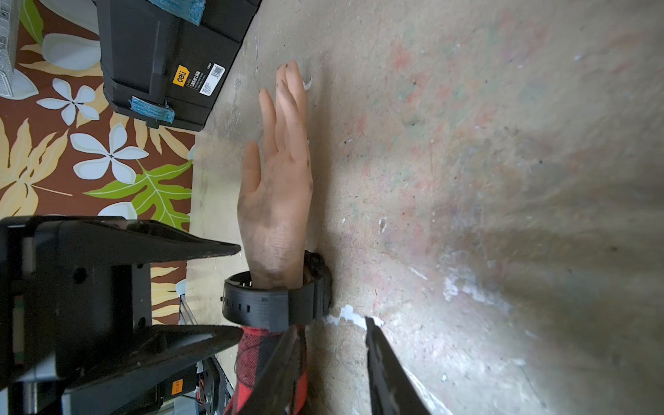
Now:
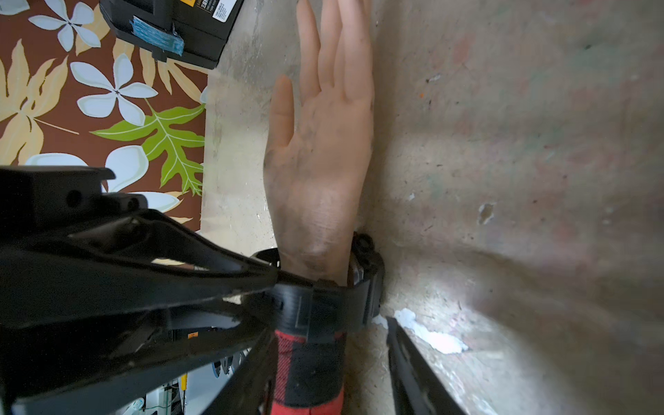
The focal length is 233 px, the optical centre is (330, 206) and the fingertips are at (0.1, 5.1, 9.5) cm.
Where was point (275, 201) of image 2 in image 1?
[246, 233]
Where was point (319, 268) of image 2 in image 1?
[277, 278]
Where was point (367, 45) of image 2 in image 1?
[301, 124]
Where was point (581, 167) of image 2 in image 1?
[419, 190]
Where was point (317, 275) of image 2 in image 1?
[277, 283]
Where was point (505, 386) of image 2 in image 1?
[405, 343]
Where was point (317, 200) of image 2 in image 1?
[274, 229]
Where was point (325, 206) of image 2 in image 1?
[280, 232]
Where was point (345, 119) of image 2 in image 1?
[290, 172]
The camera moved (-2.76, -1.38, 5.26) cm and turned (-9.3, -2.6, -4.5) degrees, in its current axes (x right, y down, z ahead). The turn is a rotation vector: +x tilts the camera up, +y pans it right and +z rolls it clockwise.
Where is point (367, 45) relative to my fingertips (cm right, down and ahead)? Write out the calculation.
Match in image 1: (301, 124)
Lens distortion: small
Corrected for the turn = (301, 124) rotated by (9.3, 2.6, 4.5) degrees = (318, 77)
Parallax in x = 318 - 367 = -49 px
Pixels from centre = 318 - 330 = -12 px
Depth = (focal length · move right - pixels from centre · move ahead) / parallax = (233 · (-2.76) - (-12) · 5.26) / (-49) = (-643.08 - (-63.12)) / (-49) = -579.96 / (-49) = 11.8 cm
Right of the camera ≈ 1.9 cm
Down from the camera ≈ -7.6 cm
From the fingertips = (right, down, depth) - fingertips = (1.9, -7.6, 11.8) - (0.1, 5.1, 9.5) = (1.8, -12.7, 2.3) cm
Between the fingers? no
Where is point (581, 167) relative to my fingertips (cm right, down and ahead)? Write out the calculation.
Match in image 1: (419, 190)
Lens distortion: small
Corrected for the turn = (419, 190) rotated by (9.3, 2.6, 4.5) degrees = (436, 158)
Parallax in x = 436 - 581 = -145 px
Pixels from centre = 436 - 330 = 106 px
Depth = (focal length · move right - pixels from centre · move ahead) / parallax = (233 · (-2.76) - 106 · 5.26) / (-145) = (-643.08 - 557.56) / (-145) = -1200.64 / (-145) = 8.3 cm
Right of the camera = (x - centre x) · depth / focal length = (581 - 330) · 8.3 / 233 = 8.9 cm
Down from the camera = (y - centre y) · depth / focal length = (167 - 206) · 8.3 / 233 = -1.4 cm
From the fingertips = (right, down, depth) - fingertips = (8.9, -1.4, 8.3) - (0.1, 5.1, 9.5) = (8.8, -6.5, -1.2) cm
Between the fingers? no
